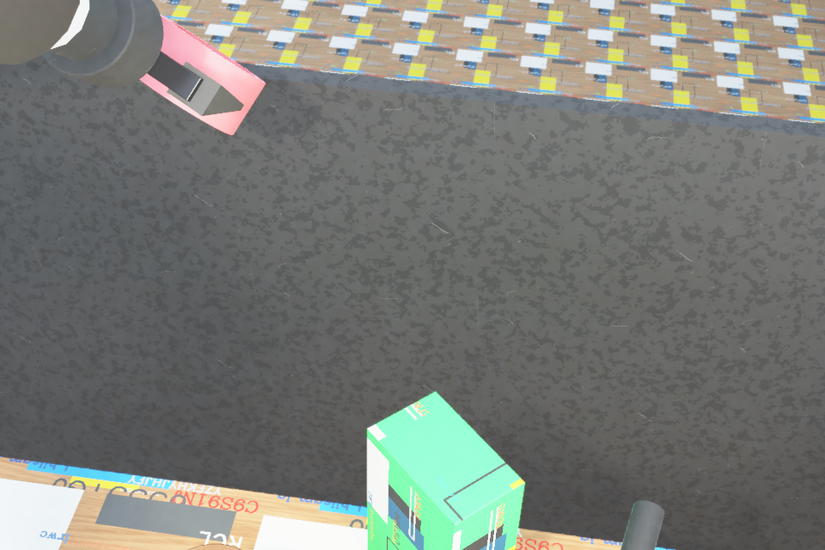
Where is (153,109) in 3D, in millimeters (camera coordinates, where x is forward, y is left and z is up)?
(1078, 238, 152)

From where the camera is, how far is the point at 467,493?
0.79 m

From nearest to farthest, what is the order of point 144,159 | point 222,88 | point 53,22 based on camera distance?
point 53,22 → point 222,88 → point 144,159

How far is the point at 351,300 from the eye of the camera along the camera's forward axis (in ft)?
3.96

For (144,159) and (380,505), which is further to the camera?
(144,159)

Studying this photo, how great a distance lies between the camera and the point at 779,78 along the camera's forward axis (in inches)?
106.34

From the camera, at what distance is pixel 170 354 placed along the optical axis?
1.31m

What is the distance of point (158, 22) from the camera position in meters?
0.75

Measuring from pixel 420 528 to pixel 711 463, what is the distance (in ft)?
1.89

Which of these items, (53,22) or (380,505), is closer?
(53,22)

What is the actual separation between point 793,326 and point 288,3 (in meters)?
2.01

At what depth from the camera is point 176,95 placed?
0.77 m

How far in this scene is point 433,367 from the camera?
1257mm

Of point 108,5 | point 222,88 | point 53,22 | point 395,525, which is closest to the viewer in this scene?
point 53,22

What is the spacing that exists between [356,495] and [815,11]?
6.770 ft

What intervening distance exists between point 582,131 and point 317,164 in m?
0.25

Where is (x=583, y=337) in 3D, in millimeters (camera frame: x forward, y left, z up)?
(1193, -174, -63)

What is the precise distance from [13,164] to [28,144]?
3.4cm

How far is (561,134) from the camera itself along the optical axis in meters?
1.03

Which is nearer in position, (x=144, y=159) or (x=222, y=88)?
(x=222, y=88)

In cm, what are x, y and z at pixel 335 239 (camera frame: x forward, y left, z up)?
(115.3, 7.6, 3.5)

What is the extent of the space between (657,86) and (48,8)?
220.9 centimetres

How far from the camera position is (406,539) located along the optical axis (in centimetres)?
85.1
